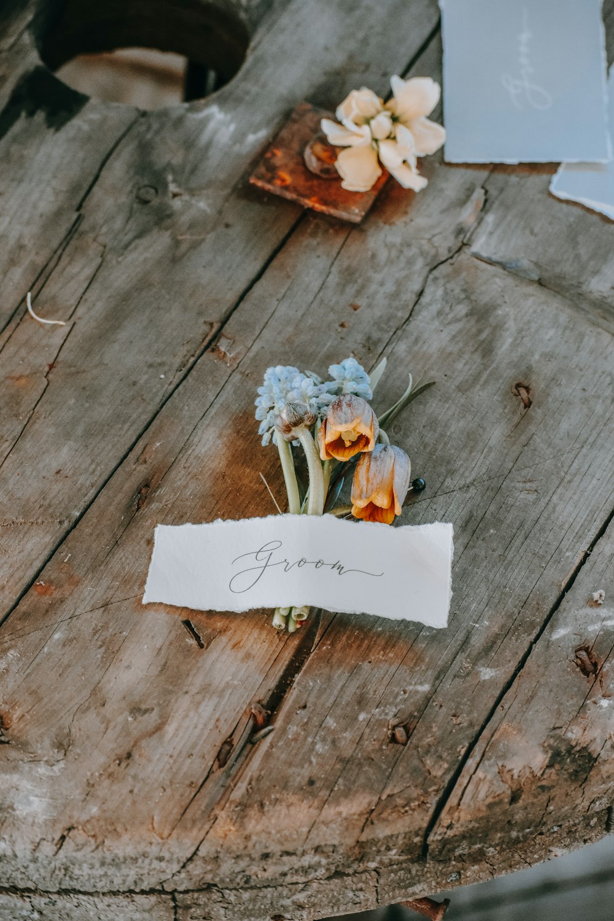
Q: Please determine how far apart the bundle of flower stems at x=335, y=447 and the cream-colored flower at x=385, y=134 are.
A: about 13.8 centimeters
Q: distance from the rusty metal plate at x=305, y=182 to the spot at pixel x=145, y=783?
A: about 24.5 centimeters
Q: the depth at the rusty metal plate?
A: about 40.2 centimeters
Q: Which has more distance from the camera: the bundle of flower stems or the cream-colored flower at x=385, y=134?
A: the cream-colored flower
